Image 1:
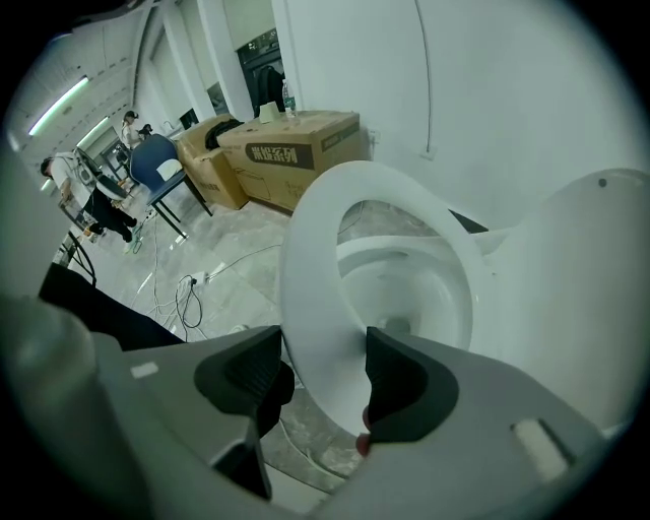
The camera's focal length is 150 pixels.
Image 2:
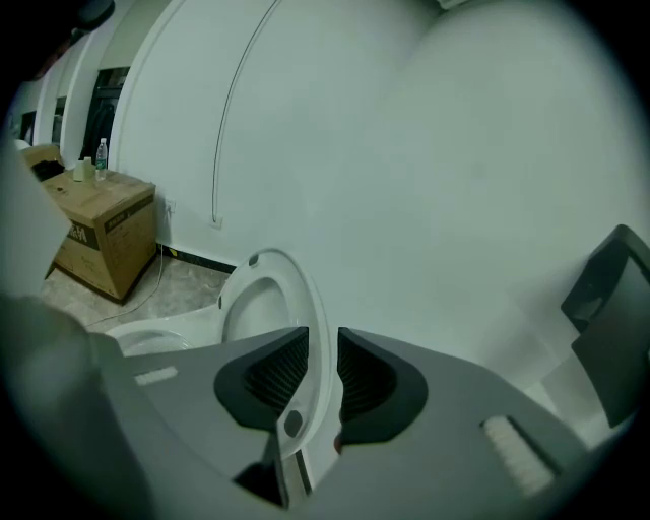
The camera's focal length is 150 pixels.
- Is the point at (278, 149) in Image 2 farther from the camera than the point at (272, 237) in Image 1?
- Nope.
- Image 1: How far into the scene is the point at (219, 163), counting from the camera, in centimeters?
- 76.5 cm.
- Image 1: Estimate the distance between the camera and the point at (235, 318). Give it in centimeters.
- 69.6 cm.
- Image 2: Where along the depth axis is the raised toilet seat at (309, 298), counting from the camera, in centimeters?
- 15.9 cm.
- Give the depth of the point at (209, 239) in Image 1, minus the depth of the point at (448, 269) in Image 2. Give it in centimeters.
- 73.8 cm.
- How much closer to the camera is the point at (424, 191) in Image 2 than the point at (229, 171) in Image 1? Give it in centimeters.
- 52.1 cm.
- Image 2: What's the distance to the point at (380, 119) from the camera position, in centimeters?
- 54.9 cm.
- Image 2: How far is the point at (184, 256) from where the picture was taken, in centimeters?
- 85.6 cm.
